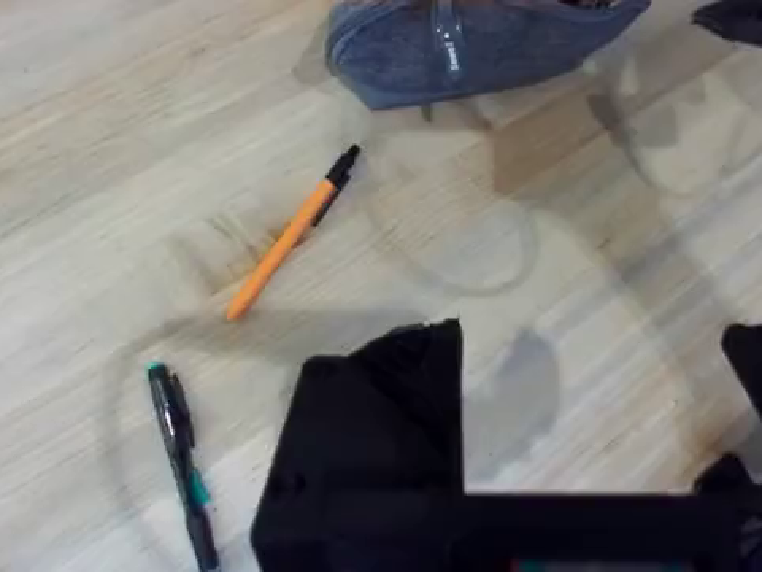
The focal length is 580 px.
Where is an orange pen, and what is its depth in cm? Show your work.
Pixel: (315, 207)
Edges: (232, 320), (357, 148)
Apparent size = sqrt((357 - 232)^2 + (320 - 148)^2) = 213 px
Actual size: about 14.5 cm
Depth = focal length * actual size / apparent size = 580 * 14.5 / 213 = 39.5 cm
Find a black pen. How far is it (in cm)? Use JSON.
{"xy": [167, 388], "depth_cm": 35.5}
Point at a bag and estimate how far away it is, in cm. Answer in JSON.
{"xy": [421, 53], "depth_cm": 38.1}
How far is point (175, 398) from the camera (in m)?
0.36
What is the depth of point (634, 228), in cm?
47.2
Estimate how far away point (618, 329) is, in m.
0.46
